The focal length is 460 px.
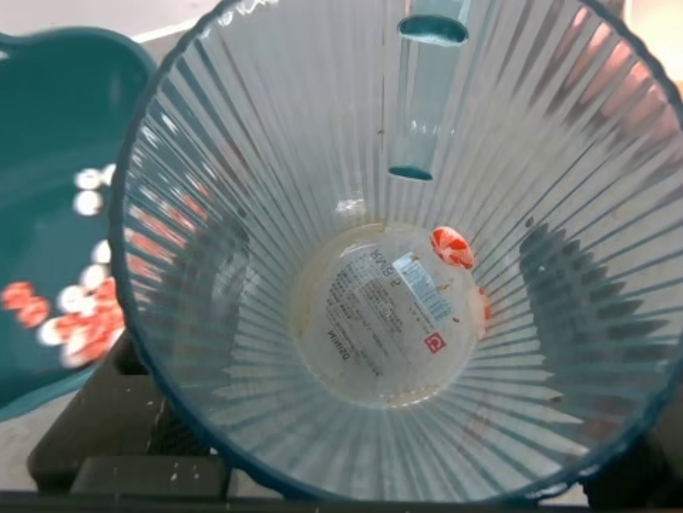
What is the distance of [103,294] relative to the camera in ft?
0.902

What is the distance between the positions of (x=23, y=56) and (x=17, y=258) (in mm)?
125

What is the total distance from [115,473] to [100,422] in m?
0.011

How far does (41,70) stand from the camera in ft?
0.890

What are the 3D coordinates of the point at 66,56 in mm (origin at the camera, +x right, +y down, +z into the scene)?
(-162, -117, 266)

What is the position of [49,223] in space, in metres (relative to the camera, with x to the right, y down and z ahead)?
(-0.196, -0.022, 0.305)

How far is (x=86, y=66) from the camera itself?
270 millimetres

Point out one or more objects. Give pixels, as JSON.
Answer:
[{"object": "cup", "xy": [249, 185]}]

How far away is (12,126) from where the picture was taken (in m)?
0.292

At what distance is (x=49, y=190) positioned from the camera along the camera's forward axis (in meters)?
0.312

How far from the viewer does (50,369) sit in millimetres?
266

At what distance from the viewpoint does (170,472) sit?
62 millimetres

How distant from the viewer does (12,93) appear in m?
0.278
